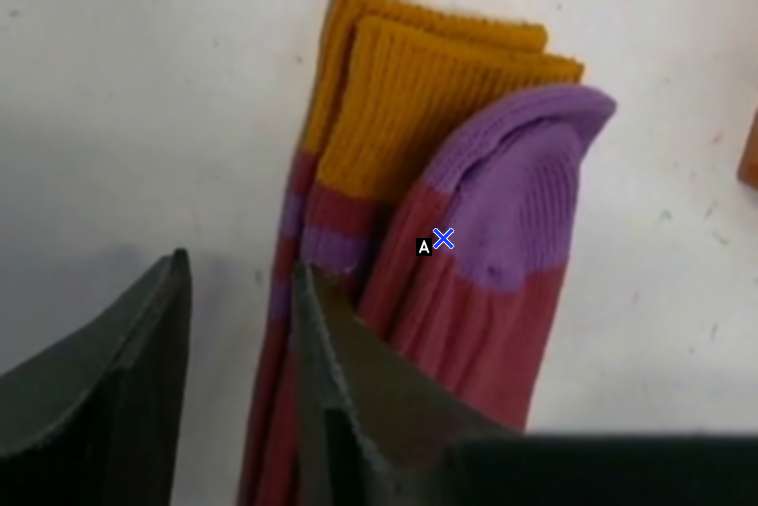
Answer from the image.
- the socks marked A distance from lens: 17.4 cm
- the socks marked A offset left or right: Right 4.2 cm
